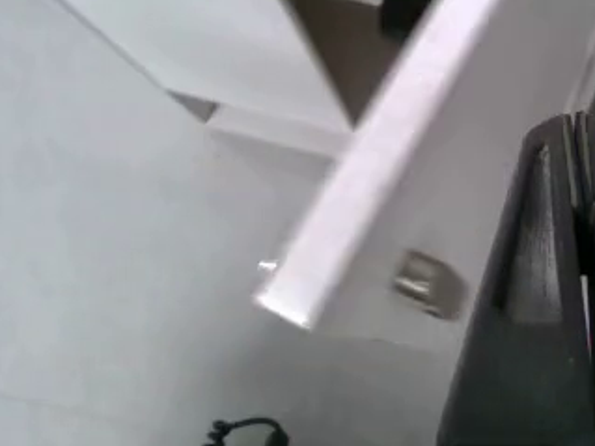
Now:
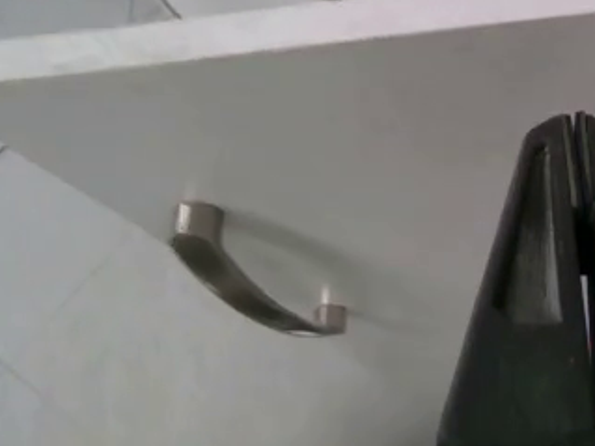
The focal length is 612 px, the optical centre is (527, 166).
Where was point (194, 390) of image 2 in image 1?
[39, 301]
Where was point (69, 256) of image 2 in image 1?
out of view
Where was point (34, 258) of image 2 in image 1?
out of view
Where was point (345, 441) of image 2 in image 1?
[221, 298]
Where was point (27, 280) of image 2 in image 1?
out of view
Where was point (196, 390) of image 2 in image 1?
[41, 301]
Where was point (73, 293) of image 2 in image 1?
out of view
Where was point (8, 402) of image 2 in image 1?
out of view
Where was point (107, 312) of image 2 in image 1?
out of view
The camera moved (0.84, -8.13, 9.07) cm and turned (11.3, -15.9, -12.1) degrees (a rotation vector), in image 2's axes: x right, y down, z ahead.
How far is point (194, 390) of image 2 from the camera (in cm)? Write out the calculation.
Match in image 1: (39, 301)
Lens distortion: small
Without the rotation = (39, 301) rotated by (-11.3, 15.9, 12.1) degrees = (231, 322)
Disparity in y = 322 - 390 = -68 px
Pixels from centre = 322 - 166 = 156 px
Depth = (focal length * move down - pixels from centre * move ahead) / disparity = (612 * (-8.13) - 156 * 9.07) / (-68) = (-4975.56 - 1414.92) / (-68) = -6390.48 / (-68) = 94.0 cm
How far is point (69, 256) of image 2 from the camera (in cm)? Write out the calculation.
Match in image 1: out of view, so can't triangulate
Depth by eye ~ 103.4 cm
